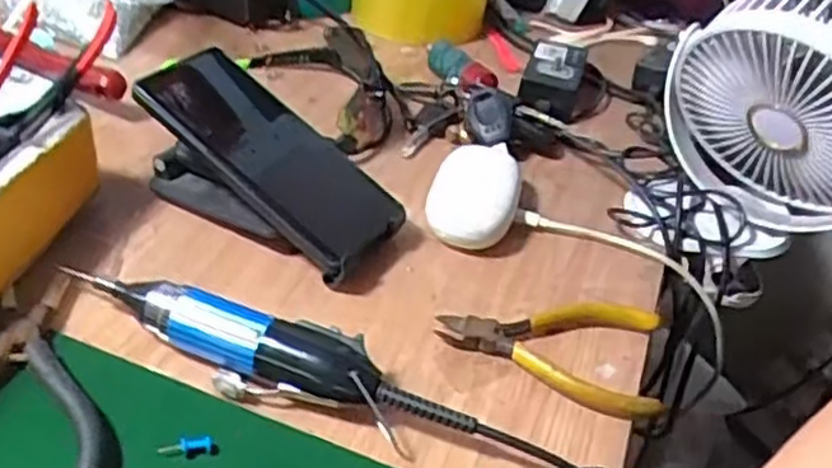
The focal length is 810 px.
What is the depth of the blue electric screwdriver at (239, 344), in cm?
41.0
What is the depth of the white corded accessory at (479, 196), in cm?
53.9
